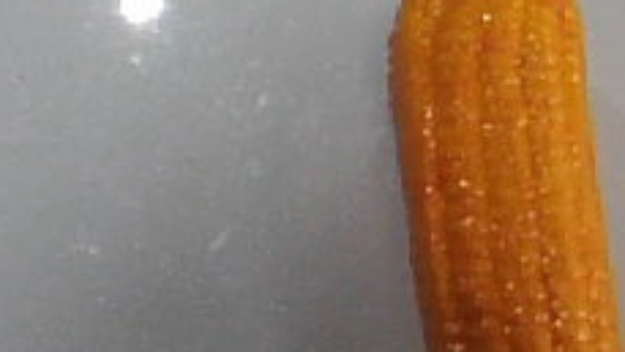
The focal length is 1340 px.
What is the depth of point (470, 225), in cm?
28.3
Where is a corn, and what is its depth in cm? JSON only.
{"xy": [506, 225], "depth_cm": 28.2}
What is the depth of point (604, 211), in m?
0.297
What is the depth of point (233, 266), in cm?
33.5
